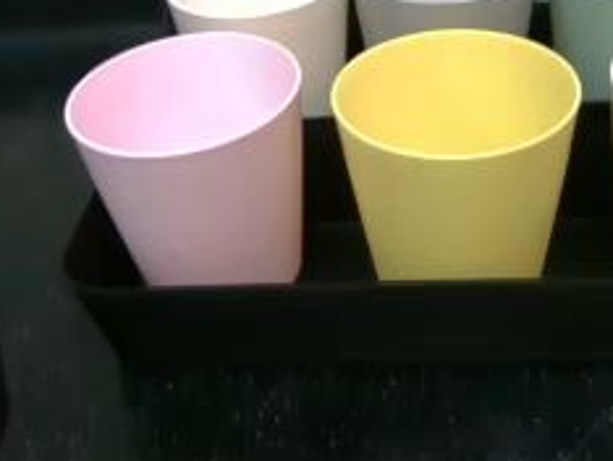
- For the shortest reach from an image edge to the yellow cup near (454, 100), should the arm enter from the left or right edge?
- Right
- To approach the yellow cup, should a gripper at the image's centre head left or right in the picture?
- Right
